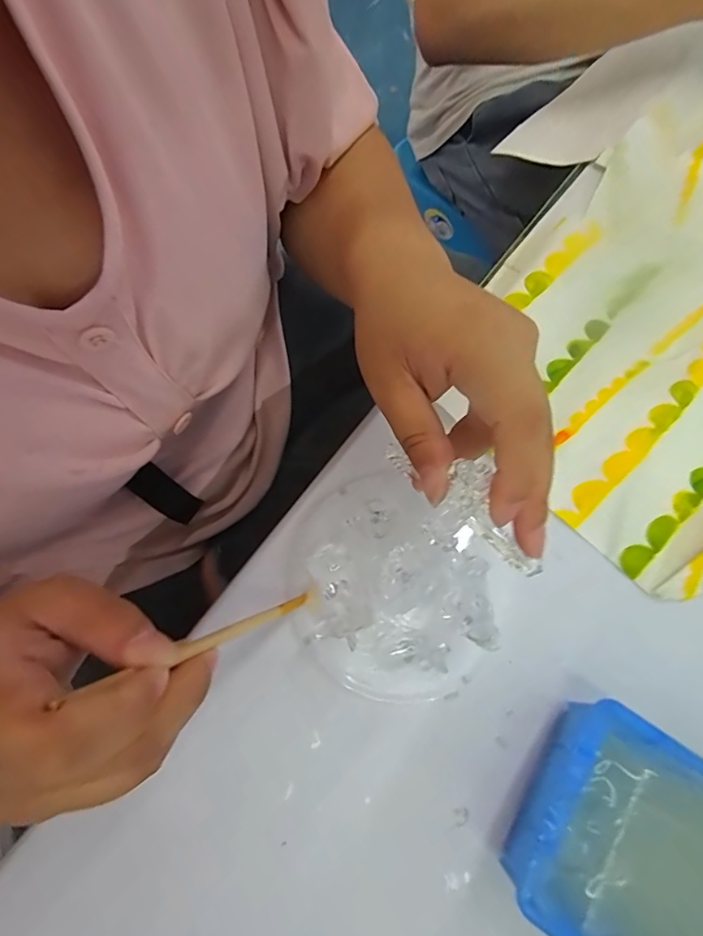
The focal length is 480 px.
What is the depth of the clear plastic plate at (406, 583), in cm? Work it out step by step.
Opposite edges: (394, 467), (394, 701)
Physical span ≈ 13.7 cm
Span in pixels = 701 - 467 = 234 px
Distance = focal length × physical span / span in pixels = 480 × 13.7 / 234 = 28.1 cm
